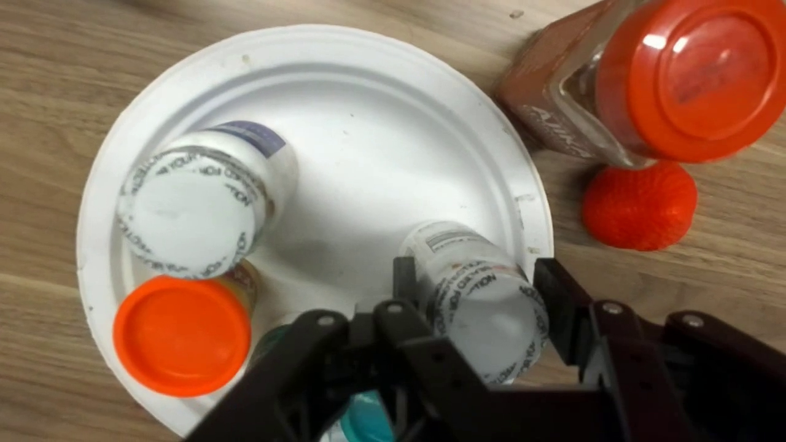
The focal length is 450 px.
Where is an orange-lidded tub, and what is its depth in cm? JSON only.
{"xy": [182, 334], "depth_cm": 17.7}
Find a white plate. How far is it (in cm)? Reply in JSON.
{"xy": [319, 40], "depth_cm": 18.4}
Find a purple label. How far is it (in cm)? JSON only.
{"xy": [190, 214], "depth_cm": 13.2}
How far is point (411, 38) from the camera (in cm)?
20.4
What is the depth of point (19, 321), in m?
0.227
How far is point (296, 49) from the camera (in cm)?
18.4
